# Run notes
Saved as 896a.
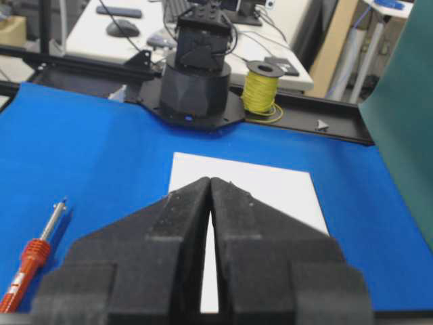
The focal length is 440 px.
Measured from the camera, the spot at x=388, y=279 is 425 mm away.
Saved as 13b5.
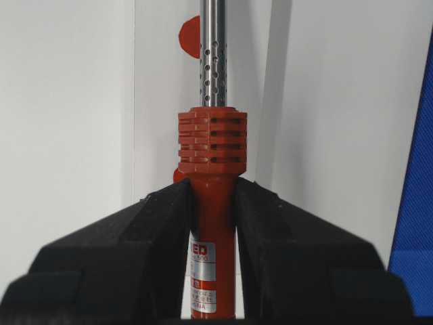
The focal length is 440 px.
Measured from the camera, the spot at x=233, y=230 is 153 mm away.
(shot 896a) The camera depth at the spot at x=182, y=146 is 556 mm.
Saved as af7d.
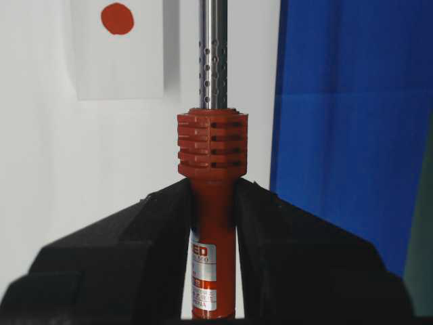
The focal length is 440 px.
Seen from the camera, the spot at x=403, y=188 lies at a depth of 403 mm.
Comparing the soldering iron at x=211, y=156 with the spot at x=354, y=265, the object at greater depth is the soldering iron at x=211, y=156.
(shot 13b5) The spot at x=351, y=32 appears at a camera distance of 213 mm.
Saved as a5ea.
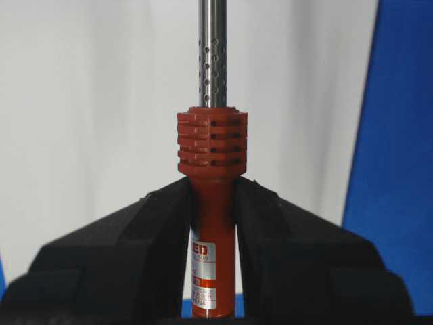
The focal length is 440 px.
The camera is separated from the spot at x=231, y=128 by 146 mm.
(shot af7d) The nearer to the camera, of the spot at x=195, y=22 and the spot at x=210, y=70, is the spot at x=210, y=70.
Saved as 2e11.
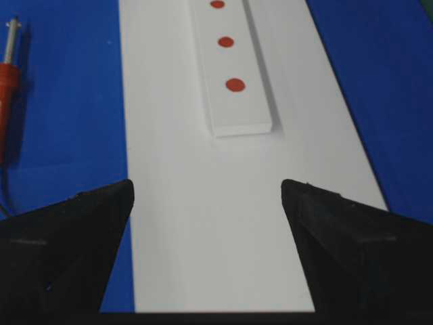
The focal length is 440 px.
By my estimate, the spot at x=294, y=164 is 406 mm from the camera.
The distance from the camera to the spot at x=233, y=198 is 392 mm.
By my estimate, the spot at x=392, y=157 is 402 mm from the camera.
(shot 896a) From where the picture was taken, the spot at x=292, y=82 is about 1011 mm away.
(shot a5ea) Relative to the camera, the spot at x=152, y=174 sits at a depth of 278 mm.
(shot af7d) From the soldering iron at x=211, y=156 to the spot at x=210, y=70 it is 29 mm.
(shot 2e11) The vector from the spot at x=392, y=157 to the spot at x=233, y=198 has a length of 150 mm.
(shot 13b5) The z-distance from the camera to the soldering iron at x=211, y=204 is 149 mm.
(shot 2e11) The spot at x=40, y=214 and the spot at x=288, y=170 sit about 319 mm from each other.
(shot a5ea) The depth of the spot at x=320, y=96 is 280 mm.
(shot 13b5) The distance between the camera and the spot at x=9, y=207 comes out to 219 mm.
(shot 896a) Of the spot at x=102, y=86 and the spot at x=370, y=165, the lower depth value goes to the spot at x=370, y=165.
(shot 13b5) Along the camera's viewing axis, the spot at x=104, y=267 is 75 mm out.
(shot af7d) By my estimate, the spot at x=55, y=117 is 304 mm from the camera.
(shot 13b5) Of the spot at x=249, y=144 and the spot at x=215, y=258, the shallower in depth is the spot at x=215, y=258.
